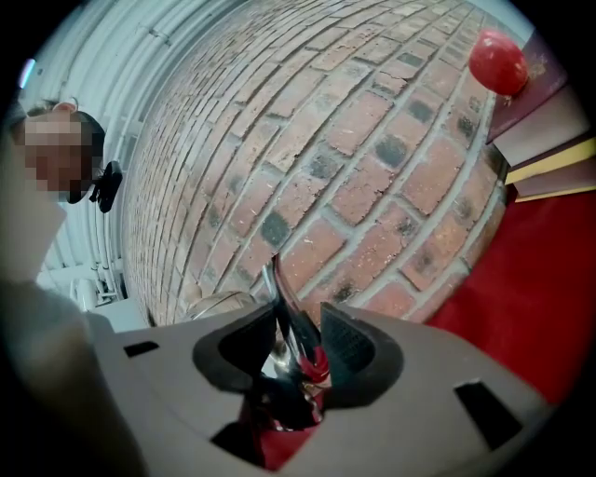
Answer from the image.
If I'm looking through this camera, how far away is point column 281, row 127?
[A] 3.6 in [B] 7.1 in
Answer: [B]
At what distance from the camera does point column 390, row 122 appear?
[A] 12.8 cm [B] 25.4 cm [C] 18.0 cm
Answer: [A]
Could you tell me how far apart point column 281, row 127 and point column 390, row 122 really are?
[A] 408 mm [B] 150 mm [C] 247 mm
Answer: [B]
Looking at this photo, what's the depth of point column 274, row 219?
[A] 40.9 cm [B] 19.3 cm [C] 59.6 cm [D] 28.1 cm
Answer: [B]
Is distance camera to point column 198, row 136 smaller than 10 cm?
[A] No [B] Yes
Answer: [A]
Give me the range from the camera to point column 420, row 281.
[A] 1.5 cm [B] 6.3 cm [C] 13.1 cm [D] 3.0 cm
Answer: [C]
